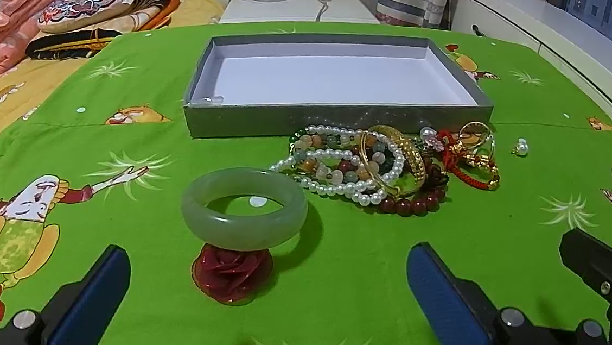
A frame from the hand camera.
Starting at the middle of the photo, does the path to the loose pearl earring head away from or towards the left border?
Away from
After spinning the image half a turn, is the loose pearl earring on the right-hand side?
No
